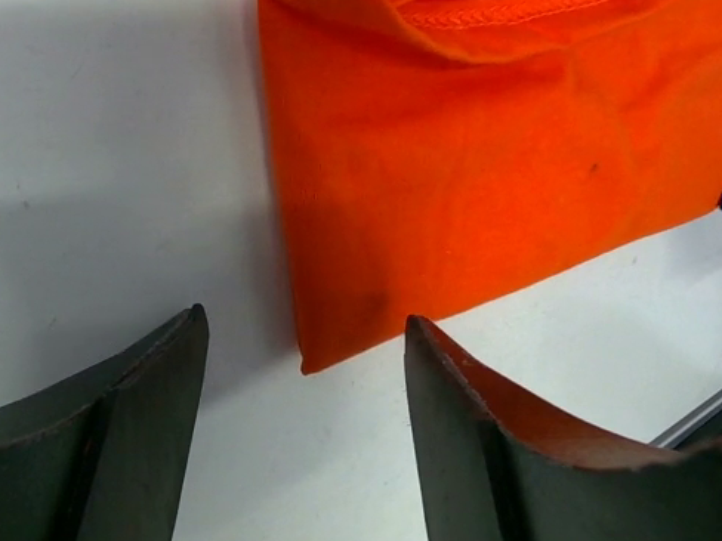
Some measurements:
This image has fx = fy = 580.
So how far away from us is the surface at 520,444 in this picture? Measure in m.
0.071 meters
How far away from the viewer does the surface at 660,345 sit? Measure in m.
0.340 meters
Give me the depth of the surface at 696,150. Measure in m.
0.248 meters
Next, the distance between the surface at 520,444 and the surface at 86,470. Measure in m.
0.057 meters
